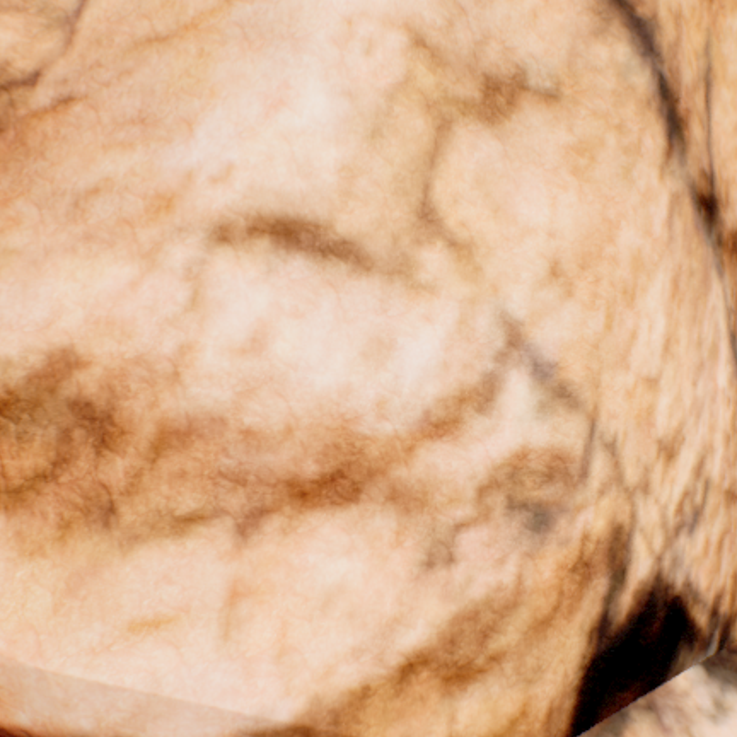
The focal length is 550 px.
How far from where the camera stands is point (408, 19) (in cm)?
233

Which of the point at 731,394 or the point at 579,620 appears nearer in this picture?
the point at 579,620

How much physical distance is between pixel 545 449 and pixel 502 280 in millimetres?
725

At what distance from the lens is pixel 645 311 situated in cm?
273

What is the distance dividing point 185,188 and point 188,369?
68 centimetres

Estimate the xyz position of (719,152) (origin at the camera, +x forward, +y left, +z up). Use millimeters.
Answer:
(3471, -2151, 1287)

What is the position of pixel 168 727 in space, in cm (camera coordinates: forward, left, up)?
(168, 66, -119)

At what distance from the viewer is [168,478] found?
1.72 metres

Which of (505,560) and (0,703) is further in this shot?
(505,560)

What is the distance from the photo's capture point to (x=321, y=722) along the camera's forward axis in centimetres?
174

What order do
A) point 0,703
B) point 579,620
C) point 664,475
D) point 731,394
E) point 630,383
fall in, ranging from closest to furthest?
point 0,703
point 579,620
point 630,383
point 664,475
point 731,394

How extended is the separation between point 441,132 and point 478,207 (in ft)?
1.06

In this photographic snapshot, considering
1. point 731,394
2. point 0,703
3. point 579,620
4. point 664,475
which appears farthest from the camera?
point 731,394

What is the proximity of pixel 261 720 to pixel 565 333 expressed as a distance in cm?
192

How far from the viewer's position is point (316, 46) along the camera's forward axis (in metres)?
2.16

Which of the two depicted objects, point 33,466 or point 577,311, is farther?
point 577,311

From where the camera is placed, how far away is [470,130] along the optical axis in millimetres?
2364

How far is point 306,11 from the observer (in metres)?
2.22

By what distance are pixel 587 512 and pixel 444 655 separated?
0.91m

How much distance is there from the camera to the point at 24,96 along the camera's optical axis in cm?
237

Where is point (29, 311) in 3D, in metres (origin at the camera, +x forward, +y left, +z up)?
(1.98, 1.17, 0.18)

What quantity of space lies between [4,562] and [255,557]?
735 mm

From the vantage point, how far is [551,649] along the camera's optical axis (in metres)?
2.12
